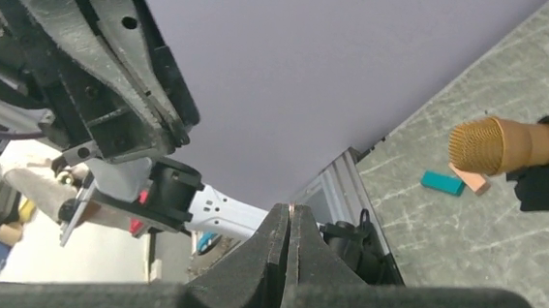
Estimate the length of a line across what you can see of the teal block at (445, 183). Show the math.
True span ~ 7.2 cm
Endpoints: (423, 177), (463, 188)
Span in the image = sqrt((463 - 423)**2 + (188 - 177)**2) = 41 px
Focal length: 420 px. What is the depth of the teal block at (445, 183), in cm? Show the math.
Distance = focal length * true span / span in the image = 420 * 7.2 / 41 = 73.8 cm
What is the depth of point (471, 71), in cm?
78.5
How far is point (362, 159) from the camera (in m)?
0.887
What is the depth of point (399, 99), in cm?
85.5
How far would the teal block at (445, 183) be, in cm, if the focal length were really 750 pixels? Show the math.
Distance = focal length * true span / span in the image = 750 * 7.2 / 41 = 131.7 cm
